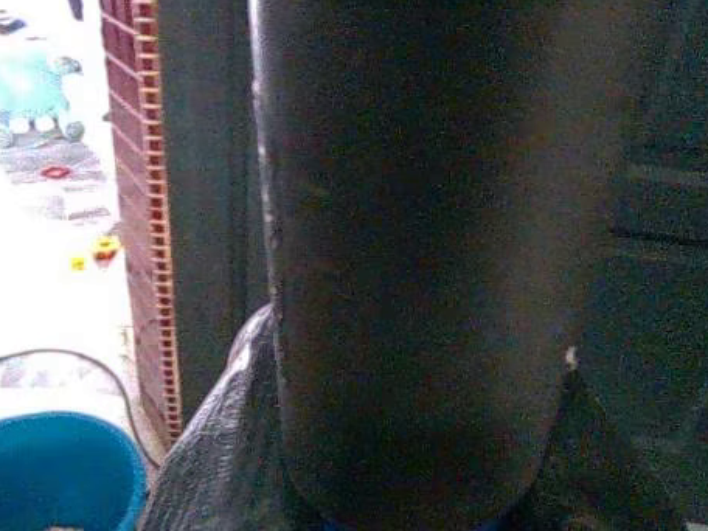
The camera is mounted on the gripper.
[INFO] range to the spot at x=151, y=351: 0.953 metres
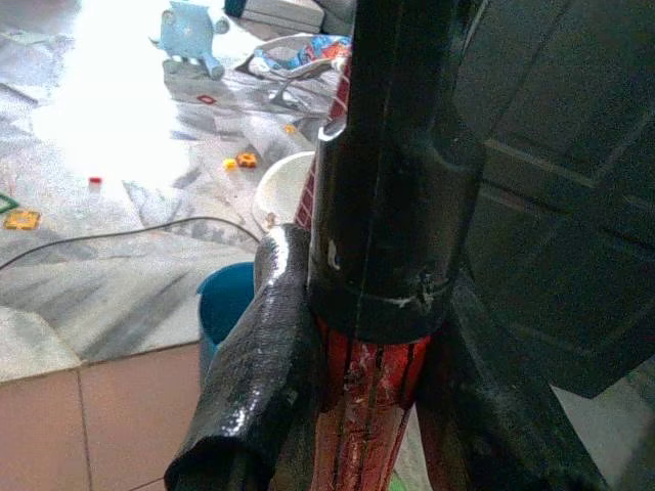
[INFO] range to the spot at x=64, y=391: 0.806 metres
